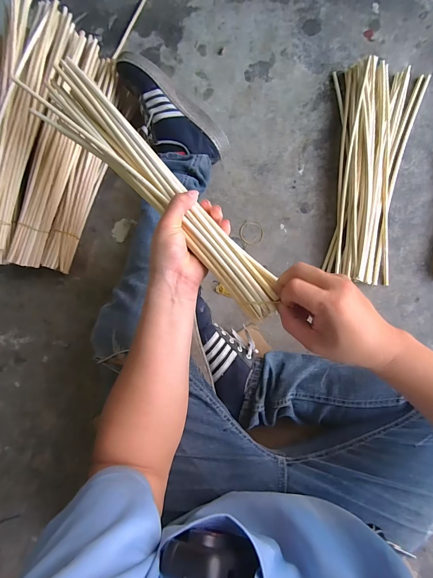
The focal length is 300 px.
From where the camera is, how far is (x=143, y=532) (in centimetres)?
24.7

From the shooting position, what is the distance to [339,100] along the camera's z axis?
62.4 centimetres

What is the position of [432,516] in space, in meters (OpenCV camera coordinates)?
(0.289, 0.304, 0.405)

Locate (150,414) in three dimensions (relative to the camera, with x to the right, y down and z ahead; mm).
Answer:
(-73, 139, 336)

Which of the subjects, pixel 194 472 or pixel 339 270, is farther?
pixel 339 270

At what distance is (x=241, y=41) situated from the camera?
0.670 m

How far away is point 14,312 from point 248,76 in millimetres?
729

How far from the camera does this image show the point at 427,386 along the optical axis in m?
0.288

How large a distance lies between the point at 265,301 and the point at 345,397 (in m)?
0.249

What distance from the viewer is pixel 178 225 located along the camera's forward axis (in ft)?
1.168

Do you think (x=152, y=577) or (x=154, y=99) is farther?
(x=154, y=99)

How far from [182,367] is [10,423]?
516mm

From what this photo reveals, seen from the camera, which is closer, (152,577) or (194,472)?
(152,577)

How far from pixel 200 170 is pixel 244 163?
0.400 ft

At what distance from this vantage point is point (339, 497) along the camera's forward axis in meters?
0.418

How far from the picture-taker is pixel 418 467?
408mm

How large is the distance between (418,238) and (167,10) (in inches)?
29.49

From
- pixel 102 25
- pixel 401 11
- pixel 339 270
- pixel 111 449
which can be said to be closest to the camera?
pixel 111 449

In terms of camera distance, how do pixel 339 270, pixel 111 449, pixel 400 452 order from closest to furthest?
pixel 111 449 < pixel 400 452 < pixel 339 270

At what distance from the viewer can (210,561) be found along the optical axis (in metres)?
0.226

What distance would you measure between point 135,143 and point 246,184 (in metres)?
0.295

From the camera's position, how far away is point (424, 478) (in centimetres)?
40.6

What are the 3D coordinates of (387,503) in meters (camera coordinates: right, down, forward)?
(0.231, 0.289, 0.410)
